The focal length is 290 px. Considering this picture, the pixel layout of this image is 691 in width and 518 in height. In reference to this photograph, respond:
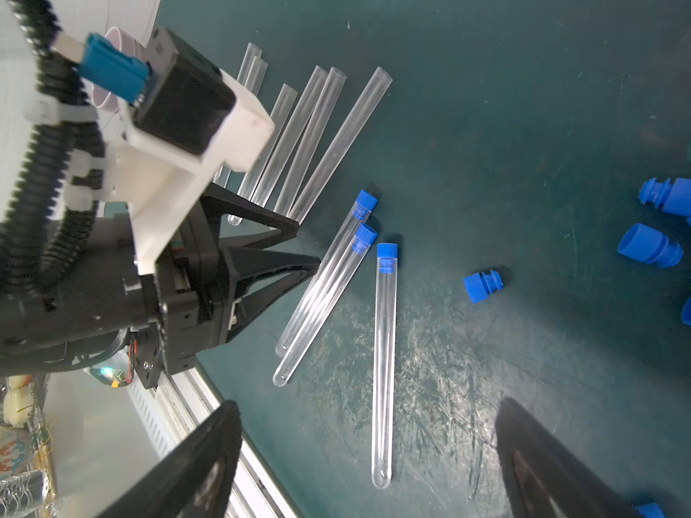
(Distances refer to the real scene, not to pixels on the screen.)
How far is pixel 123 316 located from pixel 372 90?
0.754 feet

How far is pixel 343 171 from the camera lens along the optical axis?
10.25 inches

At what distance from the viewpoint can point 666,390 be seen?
133 millimetres

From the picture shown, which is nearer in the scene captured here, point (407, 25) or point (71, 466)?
point (407, 25)

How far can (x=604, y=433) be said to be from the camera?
0.145 m

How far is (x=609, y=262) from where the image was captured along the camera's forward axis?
5.86 inches

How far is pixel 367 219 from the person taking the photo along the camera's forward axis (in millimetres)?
242

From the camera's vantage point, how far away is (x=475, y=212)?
0.192 m

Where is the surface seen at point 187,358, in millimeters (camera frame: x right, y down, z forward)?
(-94, 55, 182)

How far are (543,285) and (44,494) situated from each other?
0.887 meters

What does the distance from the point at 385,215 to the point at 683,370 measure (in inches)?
7.27

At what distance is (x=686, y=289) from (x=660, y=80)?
10.3 centimetres

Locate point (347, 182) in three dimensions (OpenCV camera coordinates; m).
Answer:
(0.003, -0.063, 0.257)

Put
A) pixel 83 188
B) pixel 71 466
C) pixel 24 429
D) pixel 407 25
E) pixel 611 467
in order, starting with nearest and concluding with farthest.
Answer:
pixel 83 188, pixel 611 467, pixel 407 25, pixel 71 466, pixel 24 429

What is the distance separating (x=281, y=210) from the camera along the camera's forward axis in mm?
302

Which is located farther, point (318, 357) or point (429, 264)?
point (318, 357)

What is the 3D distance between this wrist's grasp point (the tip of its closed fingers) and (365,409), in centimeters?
14.6

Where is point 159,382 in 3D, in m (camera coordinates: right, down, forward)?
(-0.250, 0.155, 0.414)

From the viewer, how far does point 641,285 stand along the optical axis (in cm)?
14.1

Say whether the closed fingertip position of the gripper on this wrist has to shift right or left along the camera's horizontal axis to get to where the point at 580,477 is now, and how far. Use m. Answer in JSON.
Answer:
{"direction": "right", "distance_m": 0.044}

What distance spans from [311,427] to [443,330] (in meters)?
0.144

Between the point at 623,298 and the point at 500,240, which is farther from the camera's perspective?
the point at 500,240

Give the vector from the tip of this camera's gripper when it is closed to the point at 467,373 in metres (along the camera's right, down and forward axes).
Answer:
(0.074, 0.021, 0.091)

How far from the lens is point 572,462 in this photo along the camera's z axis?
6.5 cm

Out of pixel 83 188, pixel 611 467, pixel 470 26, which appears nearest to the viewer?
pixel 83 188

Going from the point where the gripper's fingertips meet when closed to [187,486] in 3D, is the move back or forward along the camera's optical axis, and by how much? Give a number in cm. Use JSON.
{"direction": "back", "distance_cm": 1.7}

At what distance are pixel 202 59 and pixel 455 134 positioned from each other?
0.537ft
